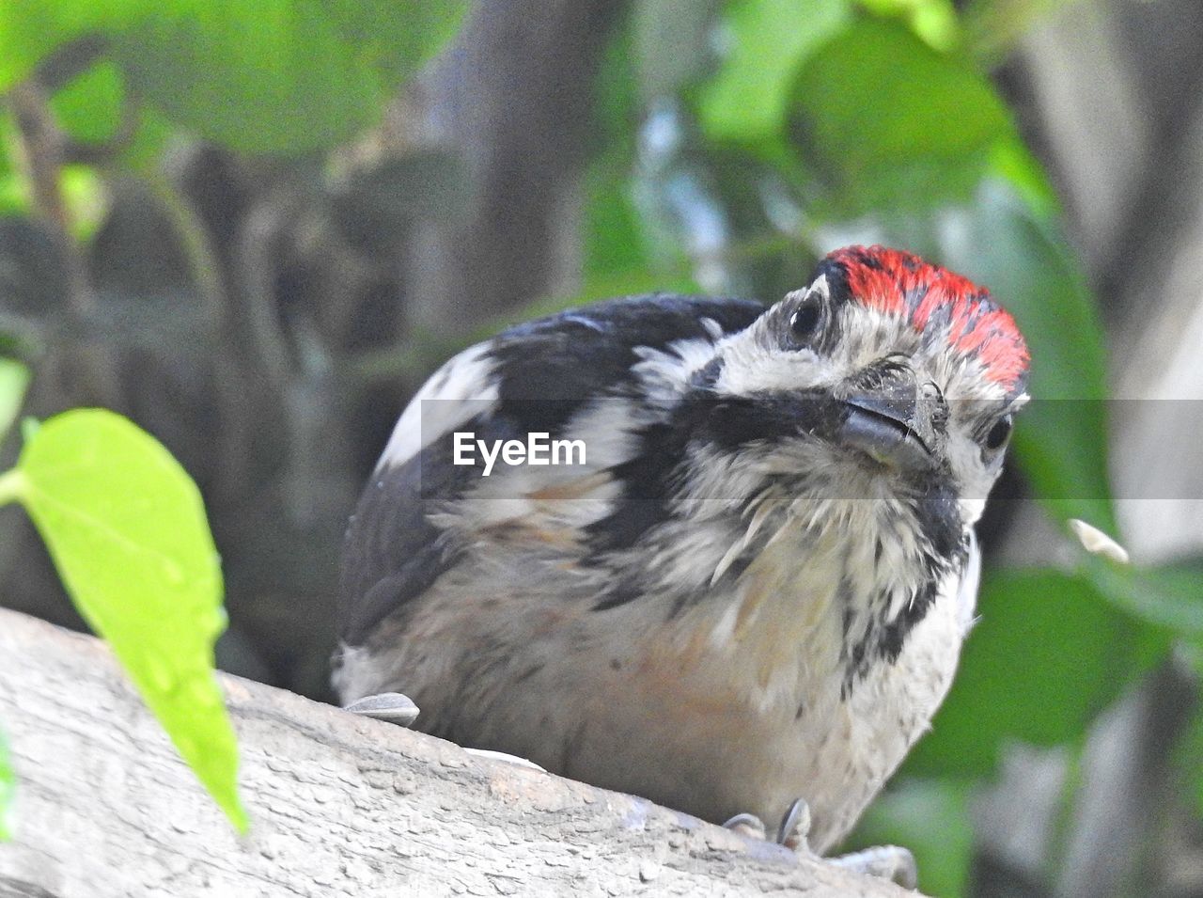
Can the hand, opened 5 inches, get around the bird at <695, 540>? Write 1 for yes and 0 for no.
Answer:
1
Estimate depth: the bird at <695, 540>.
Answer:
10 inches
